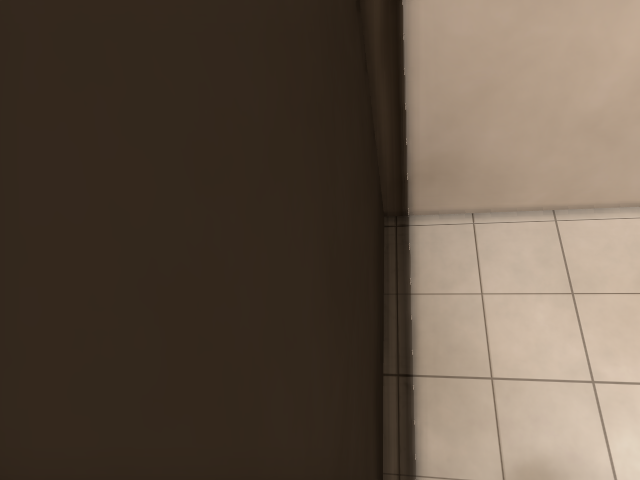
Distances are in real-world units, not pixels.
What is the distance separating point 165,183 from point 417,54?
3.643 ft

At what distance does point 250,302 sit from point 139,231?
0.122m

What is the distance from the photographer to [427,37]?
1.094 metres

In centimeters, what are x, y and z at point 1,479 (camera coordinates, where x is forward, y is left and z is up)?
(10.6, 7.8, -5.9)

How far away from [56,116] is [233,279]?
0.139 m

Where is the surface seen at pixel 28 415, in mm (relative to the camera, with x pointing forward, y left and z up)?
(114, 77, -46)

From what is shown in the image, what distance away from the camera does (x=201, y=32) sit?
0.717 feet

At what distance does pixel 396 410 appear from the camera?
4.648 feet

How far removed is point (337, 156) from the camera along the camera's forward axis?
63.5cm

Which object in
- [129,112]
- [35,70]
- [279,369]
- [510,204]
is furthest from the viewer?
[510,204]

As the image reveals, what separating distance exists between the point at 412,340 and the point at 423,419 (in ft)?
0.854

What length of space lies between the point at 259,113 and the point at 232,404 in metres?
0.190

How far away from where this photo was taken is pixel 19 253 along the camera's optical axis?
0.371 feet

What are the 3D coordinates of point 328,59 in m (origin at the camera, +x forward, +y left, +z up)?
(0.583, -0.011, 0.244)

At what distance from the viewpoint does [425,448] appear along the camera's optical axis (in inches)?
52.96

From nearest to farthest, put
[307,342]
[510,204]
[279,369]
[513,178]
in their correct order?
[279,369], [307,342], [513,178], [510,204]

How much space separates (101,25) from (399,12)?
3.445 ft

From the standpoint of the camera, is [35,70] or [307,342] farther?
[307,342]

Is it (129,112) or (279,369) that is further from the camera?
(279,369)

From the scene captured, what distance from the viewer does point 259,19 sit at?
30.7 cm

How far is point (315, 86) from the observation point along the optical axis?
19.42 inches

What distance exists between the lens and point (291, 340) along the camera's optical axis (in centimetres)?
36.6

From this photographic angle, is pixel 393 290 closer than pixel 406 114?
No
